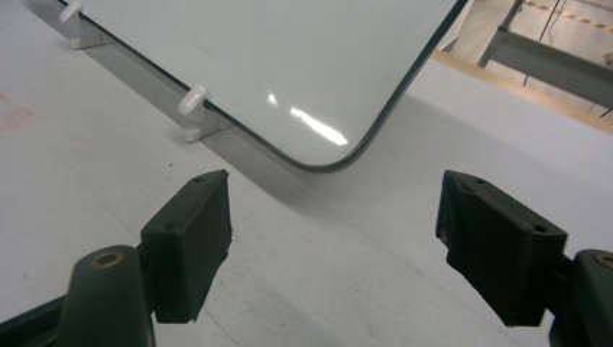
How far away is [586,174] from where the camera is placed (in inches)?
10.76

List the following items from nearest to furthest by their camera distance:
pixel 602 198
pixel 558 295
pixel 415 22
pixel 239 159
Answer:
pixel 558 295, pixel 415 22, pixel 239 159, pixel 602 198

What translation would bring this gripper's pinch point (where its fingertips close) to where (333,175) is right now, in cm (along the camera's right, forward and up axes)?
(1.1, 11.1, 0.5)

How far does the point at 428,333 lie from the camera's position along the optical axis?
6.16 inches

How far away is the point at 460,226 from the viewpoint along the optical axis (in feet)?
0.288

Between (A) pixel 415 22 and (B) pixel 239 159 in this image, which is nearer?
(A) pixel 415 22

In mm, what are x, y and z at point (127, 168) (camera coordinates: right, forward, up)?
(-114, 200, 3)

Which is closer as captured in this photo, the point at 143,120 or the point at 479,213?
the point at 479,213

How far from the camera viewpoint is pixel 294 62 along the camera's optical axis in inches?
7.70

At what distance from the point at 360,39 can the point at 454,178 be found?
0.405ft

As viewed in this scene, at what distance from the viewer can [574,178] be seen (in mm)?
266

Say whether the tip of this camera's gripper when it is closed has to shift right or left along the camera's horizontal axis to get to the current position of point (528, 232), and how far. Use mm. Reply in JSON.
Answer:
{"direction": "right", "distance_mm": 39}

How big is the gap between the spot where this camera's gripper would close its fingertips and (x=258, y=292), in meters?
0.078

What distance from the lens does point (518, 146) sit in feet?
0.942

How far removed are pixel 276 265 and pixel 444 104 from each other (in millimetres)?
247

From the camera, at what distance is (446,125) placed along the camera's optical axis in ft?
0.958

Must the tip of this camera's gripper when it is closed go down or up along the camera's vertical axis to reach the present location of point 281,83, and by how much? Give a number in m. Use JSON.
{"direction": "up", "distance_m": 0.063}

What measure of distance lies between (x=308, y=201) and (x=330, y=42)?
0.100 meters

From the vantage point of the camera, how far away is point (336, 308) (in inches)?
6.22

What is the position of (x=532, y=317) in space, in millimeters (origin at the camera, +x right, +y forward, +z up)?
(53, 73, -34)

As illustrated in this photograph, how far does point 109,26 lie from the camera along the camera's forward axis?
255 millimetres

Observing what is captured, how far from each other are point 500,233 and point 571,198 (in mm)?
239

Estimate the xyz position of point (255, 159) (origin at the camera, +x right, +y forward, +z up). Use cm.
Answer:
(-3.6, 22.3, 0.9)

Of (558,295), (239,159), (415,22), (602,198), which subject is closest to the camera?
(558,295)

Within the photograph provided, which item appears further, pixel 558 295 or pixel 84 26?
pixel 84 26

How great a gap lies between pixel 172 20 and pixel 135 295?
0.235m

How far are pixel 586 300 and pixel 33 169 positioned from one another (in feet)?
0.832
